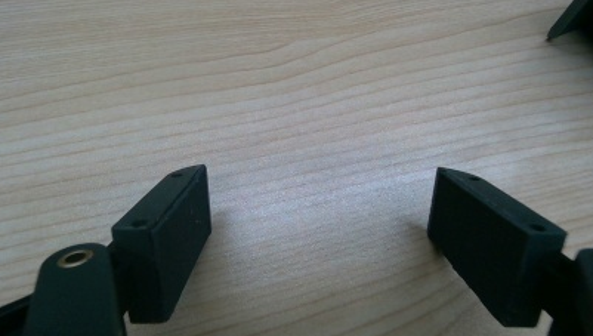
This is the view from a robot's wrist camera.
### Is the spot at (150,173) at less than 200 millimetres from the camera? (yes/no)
Yes

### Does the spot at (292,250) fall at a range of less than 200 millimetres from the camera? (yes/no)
Yes

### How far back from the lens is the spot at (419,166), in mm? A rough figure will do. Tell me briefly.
It's about 118 millimetres away.

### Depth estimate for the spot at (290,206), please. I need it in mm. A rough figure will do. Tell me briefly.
Around 109 millimetres.

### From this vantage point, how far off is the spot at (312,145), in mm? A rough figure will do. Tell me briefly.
121 millimetres from the camera.

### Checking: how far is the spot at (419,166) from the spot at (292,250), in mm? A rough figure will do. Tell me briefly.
56 millimetres or so.

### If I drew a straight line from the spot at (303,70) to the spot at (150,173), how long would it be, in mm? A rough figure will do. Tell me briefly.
Best guess: 76 millimetres.

